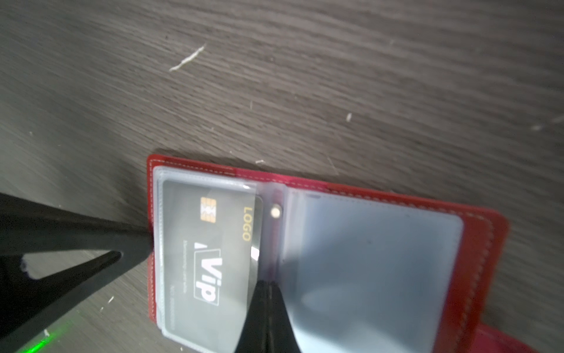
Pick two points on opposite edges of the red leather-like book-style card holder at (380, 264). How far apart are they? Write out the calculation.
Actual size ≈ 15.1 cm
Edges: (154, 252), (494, 269)
Apparent size = √((494 - 154)² + (269 - 252)²) = 340 px
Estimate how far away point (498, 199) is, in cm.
6.7
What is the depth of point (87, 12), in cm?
11.4
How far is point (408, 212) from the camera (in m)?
0.07
